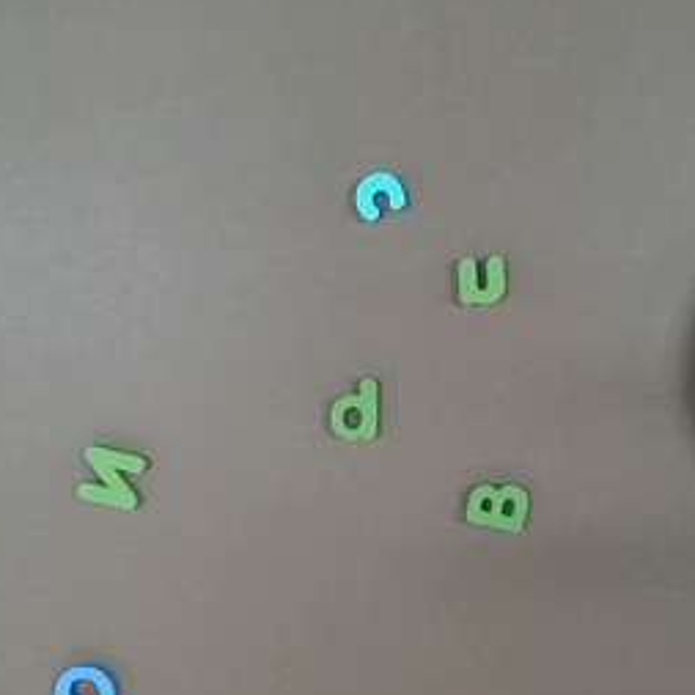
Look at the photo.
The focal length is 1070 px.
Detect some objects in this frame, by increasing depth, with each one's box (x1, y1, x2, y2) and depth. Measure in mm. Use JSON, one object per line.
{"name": "blue letter", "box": [354, 173, 409, 223], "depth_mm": 545}
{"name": "green letter", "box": [456, 255, 508, 308], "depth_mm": 555}
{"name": "green letter", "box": [77, 445, 151, 511], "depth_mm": 569}
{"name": "green letter", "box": [330, 379, 379, 440], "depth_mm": 569}
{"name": "green letter", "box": [464, 483, 530, 533], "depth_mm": 576}

